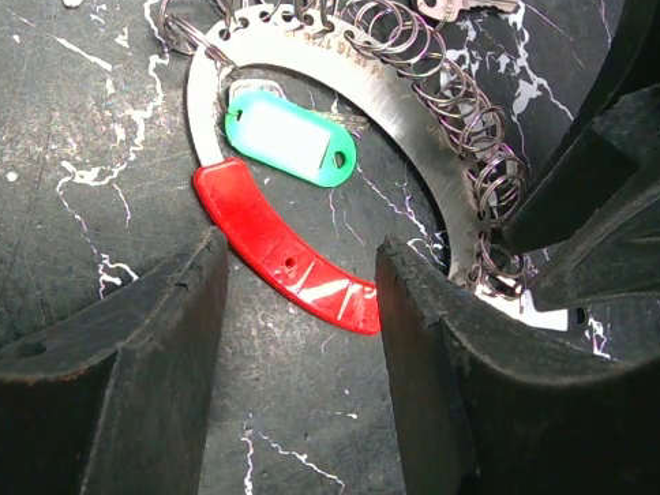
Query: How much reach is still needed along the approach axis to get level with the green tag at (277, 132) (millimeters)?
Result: Approx. 52 millimeters.
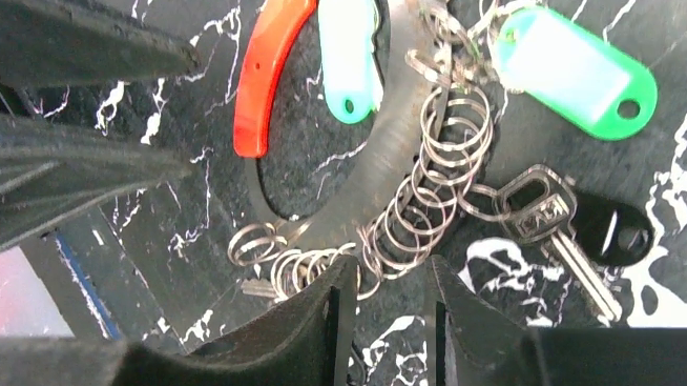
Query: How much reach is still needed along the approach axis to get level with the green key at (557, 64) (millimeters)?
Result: Approx. 33 millimeters.
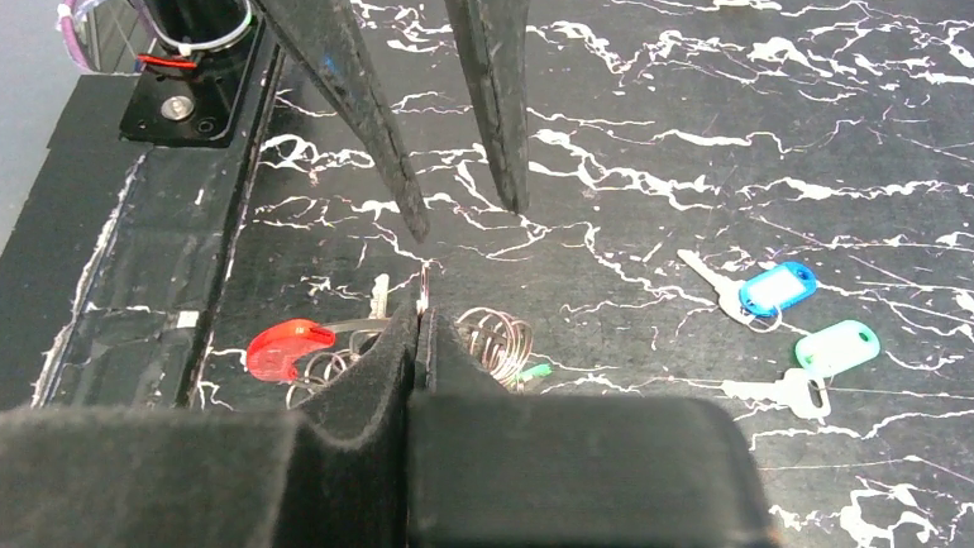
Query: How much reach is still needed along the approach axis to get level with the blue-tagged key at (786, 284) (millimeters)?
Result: Approx. 95 millimeters.
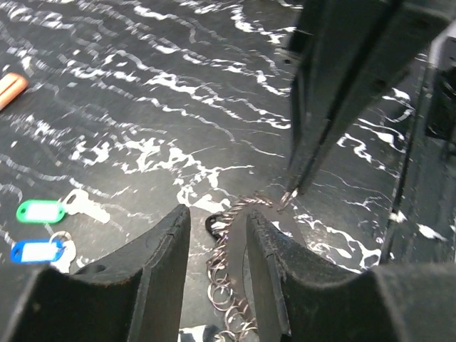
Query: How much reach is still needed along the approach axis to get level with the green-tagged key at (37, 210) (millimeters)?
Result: Approx. 87 millimeters.
